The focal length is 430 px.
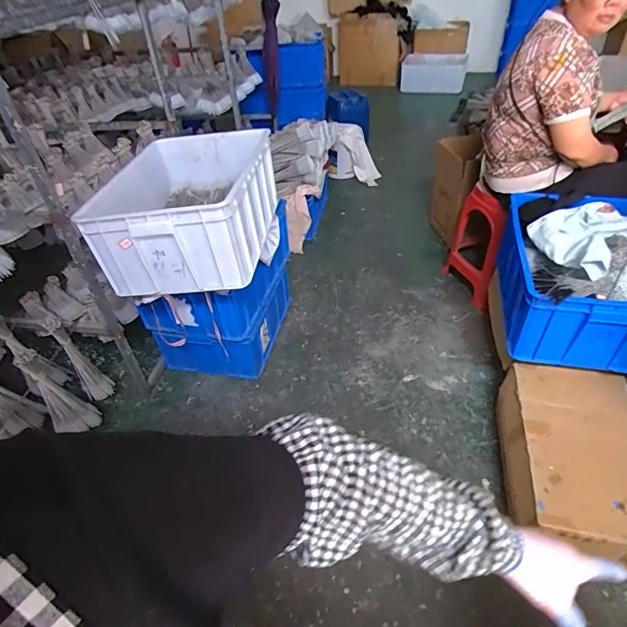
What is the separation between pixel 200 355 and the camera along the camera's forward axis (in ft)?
4.957

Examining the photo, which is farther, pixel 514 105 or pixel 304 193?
pixel 304 193

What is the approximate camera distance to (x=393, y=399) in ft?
4.927

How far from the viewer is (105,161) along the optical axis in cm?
130.5

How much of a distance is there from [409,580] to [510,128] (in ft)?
4.441

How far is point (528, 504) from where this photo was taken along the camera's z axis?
39.98 inches

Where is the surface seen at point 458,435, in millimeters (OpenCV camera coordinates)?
(466, 397, 1380)

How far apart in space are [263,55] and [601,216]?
1758 mm

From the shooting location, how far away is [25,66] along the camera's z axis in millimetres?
2079

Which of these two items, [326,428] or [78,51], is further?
[78,51]

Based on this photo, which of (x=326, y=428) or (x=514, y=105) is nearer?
(x=326, y=428)

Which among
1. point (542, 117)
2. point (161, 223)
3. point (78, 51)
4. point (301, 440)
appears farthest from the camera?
point (78, 51)

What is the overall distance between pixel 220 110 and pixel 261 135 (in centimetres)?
97.0

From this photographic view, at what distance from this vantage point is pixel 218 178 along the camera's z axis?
1.464m

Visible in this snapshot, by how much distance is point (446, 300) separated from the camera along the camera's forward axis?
6.089ft

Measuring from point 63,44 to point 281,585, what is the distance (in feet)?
7.808

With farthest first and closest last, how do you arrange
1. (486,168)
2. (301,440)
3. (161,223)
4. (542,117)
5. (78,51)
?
(78,51)
(486,168)
(542,117)
(161,223)
(301,440)

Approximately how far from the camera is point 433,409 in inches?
57.49

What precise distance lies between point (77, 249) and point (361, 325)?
1.067 metres

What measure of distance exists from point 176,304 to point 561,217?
1.153 metres

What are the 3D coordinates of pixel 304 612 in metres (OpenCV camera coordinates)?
(-0.021, 0.730, 1.006)

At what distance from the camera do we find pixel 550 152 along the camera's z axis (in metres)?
1.394

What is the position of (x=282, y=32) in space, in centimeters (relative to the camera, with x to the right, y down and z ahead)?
(-15.6, -141.3, 230.2)
